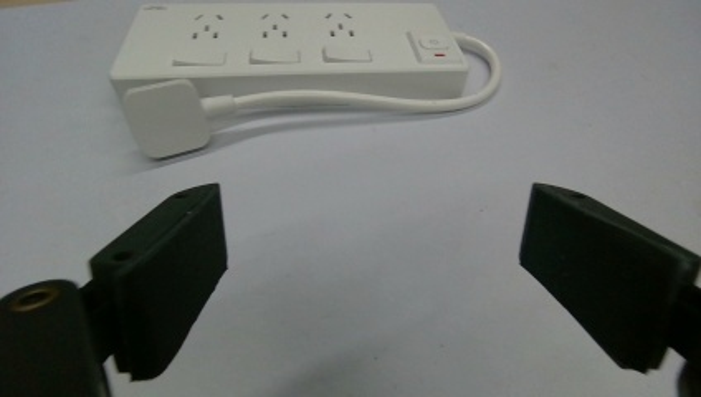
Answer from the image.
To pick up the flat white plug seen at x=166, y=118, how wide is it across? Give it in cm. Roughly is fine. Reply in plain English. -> About 3 cm across.
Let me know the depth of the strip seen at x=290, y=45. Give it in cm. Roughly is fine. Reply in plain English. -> It's about 23 cm away.
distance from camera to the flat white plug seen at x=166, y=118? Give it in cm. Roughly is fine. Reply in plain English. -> Approximately 18 cm.
